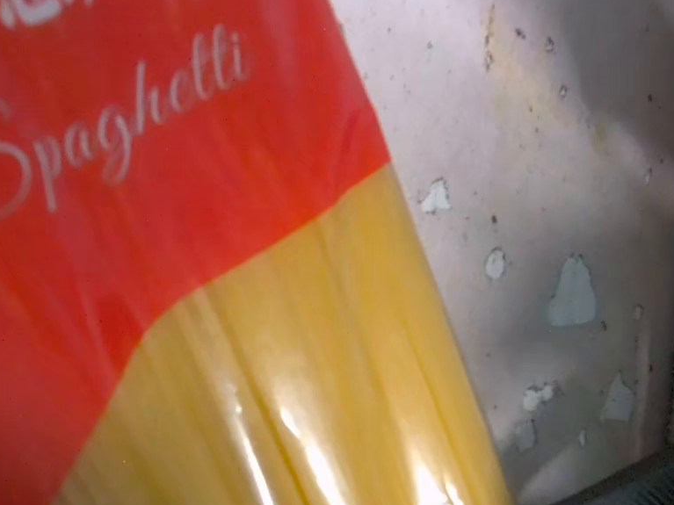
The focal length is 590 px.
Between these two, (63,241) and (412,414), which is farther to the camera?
(412,414)

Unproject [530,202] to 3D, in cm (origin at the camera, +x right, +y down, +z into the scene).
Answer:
(4.3, -0.9, 15.0)

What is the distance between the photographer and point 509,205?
0.145 m

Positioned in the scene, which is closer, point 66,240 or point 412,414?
point 66,240

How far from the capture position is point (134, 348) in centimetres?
7.2

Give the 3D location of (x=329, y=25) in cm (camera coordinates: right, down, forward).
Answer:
(-0.2, -3.4, 10.8)

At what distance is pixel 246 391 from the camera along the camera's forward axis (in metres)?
0.080

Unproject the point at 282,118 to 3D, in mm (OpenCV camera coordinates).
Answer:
(-9, -17, 90)

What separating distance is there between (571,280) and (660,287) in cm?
4.2

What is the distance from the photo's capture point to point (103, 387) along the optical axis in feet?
0.227

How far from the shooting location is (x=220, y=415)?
77 mm

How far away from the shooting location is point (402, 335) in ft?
0.344

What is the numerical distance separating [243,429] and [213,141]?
0.120ft

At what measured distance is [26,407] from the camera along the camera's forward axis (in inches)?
2.51

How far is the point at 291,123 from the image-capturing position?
0.301 ft

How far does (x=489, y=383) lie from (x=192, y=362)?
0.083 metres

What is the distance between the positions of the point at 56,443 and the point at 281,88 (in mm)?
56

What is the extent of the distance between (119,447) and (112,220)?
27 mm

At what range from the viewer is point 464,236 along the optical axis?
0.135 meters

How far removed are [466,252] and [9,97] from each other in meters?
0.097
